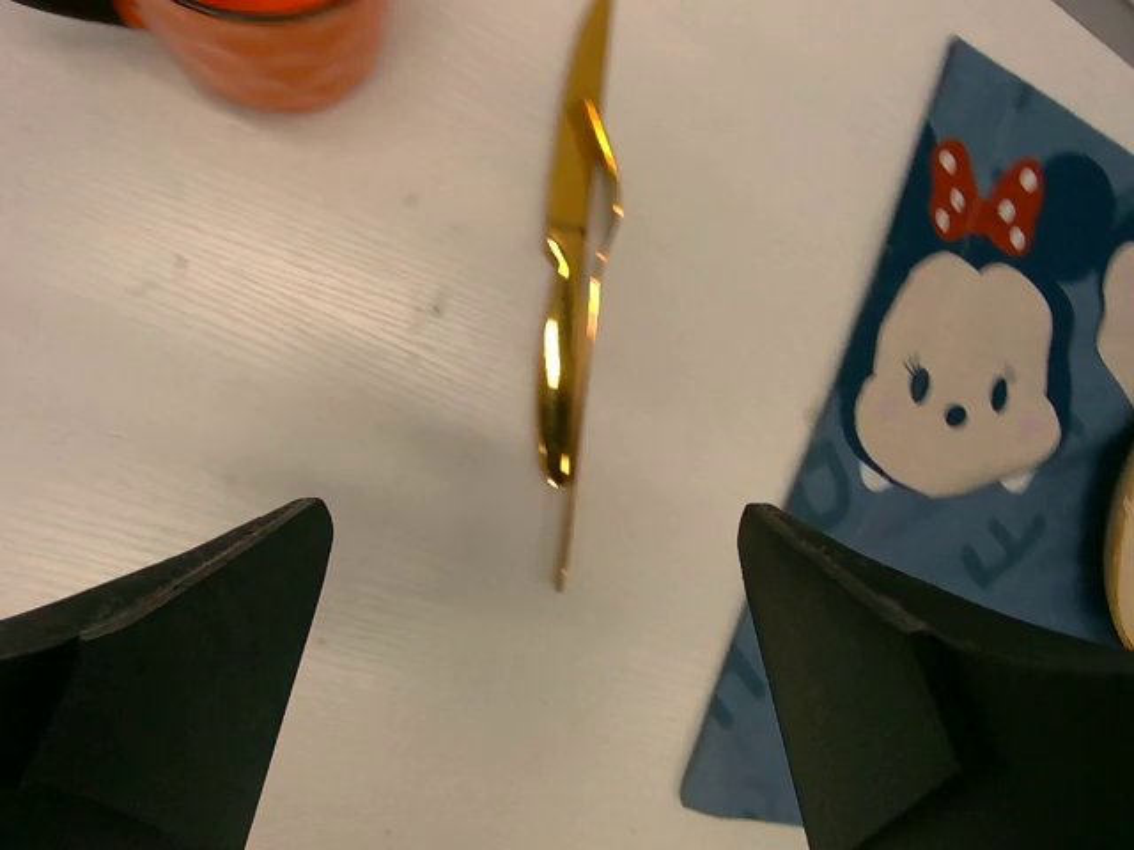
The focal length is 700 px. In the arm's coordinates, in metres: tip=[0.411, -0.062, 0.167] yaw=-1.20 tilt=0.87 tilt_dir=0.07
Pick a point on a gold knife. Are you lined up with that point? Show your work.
Gold knife: at (585, 160)
Going straight down, the gripper lands at: (427, 454)
Gap right in the picture ≈ 0.066 m
Gap up in the picture ≈ 0.125 m
Picture right, in the arm's axes = (cos(yaw), sin(yaw)) = (cos(-1.20), sin(-1.20)) = (0.362, -0.932)
Picture up, in the arm's axes = (-sin(yaw), cos(yaw)) = (0.932, 0.362)
Move = gap right * picture right + gap up * picture up = 0.066 * (0.362, -0.932) + 0.125 * (0.932, 0.362) = (0.140, -0.016) m
Goal = tip + move = (0.411, -0.062) + (0.140, -0.016) = (0.551, -0.078) m
Length of the move = sqrt(0.140^2 + (-0.016)^2) = 0.141 m
Lined up (within 0.02 m)? 0.141 >= 0.02, so no
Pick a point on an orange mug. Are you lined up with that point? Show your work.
Orange mug: at (270, 54)
Going straight down, the gripper lands at: (427, 454)
Gap right in the picture ≈ -0.055 m
Gap up in the picture ≈ 0.128 m
Picture right, in the arm's axes = (cos(yaw), sin(yaw)) = (cos(-1.20), sin(-1.20)) = (0.362, -0.932)
Picture up, in the arm's axes = (-sin(yaw), cos(yaw)) = (0.932, 0.362)
Move = gap right * picture right + gap up * picture up = -0.055 * (0.362, -0.932) + 0.128 * (0.932, 0.362) = (0.099, 0.098) m
Goal = tip + move = (0.411, -0.062) + (0.099, 0.098) = (0.510, 0.036) m
Length of the move = sqrt(0.099^2 + 0.098^2) = 0.139 m
Lined up (within 0.02 m)? 0.139 >= 0.02, so no
